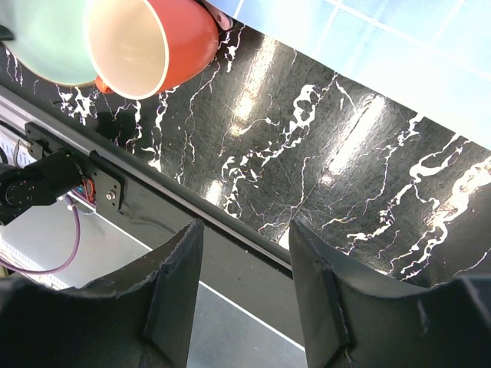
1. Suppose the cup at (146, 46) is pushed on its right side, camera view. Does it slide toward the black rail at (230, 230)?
No.
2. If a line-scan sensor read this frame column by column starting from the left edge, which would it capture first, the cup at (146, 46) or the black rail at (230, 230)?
The cup.
